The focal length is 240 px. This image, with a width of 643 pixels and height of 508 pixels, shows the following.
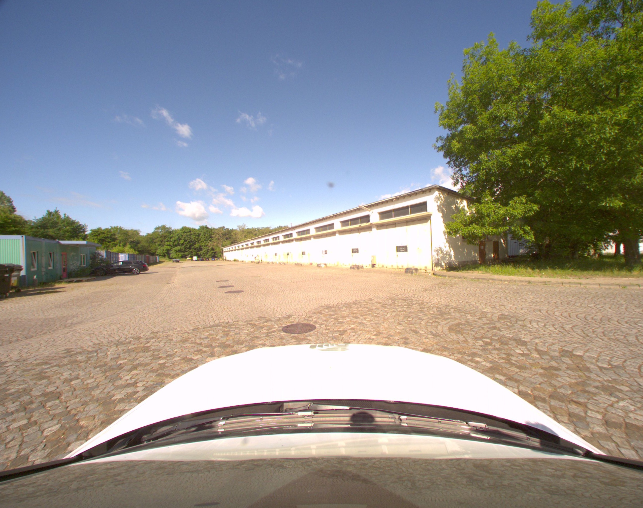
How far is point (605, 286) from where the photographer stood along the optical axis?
927cm

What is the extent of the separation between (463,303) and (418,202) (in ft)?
38.8

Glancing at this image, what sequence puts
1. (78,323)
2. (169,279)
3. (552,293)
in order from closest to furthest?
(78,323)
(552,293)
(169,279)

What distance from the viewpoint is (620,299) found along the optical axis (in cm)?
689

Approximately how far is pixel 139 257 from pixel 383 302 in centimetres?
6485

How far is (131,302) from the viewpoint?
28.8 feet

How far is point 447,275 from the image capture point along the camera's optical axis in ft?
44.1

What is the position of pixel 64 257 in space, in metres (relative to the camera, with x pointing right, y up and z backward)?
(-20.87, -0.35, -19.21)

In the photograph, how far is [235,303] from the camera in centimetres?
804

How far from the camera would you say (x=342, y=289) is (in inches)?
412

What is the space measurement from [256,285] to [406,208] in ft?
40.9

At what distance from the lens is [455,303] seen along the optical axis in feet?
22.6

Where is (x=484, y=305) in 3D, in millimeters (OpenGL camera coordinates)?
(4293, -1415, -6532)

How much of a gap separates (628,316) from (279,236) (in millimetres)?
41284

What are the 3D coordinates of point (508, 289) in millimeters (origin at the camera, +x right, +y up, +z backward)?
(6808, -1370, -8959)

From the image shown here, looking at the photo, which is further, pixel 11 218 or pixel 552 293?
pixel 11 218

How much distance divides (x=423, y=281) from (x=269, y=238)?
39060 mm

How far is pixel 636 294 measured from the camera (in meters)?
7.53

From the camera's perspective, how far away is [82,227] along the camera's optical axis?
71734mm

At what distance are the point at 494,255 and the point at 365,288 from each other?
15010 millimetres

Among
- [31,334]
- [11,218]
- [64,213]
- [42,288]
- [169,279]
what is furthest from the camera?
[64,213]

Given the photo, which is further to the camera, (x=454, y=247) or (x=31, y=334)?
(x=454, y=247)

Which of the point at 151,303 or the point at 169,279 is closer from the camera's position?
the point at 151,303
